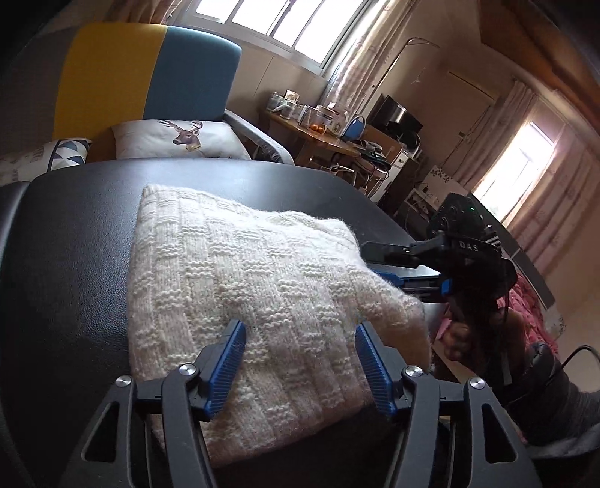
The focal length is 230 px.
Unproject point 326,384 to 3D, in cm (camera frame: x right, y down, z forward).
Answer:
(1.8, 7.8, 13.2)

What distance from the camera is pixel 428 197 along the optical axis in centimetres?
232.8

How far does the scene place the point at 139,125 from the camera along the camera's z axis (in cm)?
53.0

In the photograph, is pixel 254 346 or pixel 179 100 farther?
pixel 179 100

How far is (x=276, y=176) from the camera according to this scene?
51.2 cm

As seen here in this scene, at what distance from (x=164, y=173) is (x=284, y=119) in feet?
3.376

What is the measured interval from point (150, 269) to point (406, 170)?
291.5 cm

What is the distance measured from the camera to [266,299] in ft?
0.456

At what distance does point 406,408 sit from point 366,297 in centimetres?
10.4

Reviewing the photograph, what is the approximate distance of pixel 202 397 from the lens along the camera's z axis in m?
0.069

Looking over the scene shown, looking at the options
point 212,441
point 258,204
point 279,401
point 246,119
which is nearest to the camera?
point 212,441

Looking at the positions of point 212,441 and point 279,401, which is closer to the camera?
point 212,441

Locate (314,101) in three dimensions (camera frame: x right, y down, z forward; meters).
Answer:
(0.108, -1.182, 1.395)

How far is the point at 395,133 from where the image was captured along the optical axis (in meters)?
2.066

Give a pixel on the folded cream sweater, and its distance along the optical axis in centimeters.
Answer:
[240,293], 13.6 centimeters

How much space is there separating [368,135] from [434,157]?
106.2 cm

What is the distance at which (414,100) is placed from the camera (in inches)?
79.59

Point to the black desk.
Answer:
(75, 263)

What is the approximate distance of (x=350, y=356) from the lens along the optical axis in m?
0.143
